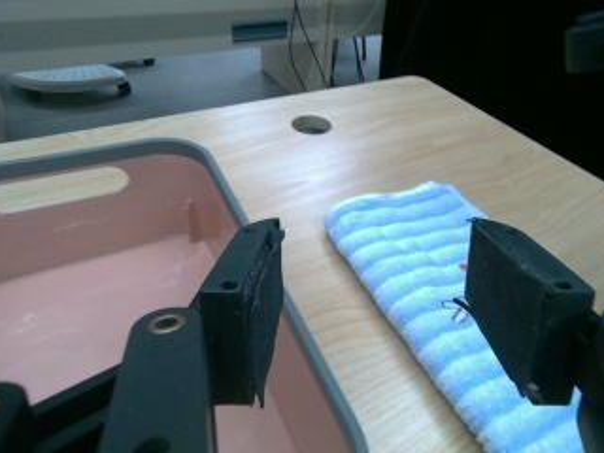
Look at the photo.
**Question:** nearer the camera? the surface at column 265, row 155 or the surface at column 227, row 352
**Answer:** The surface at column 227, row 352.

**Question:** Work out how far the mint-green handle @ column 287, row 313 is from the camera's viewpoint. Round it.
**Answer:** Can't see any mint-green handle.

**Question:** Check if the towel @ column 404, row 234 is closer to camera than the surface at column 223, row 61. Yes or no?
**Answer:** Yes.

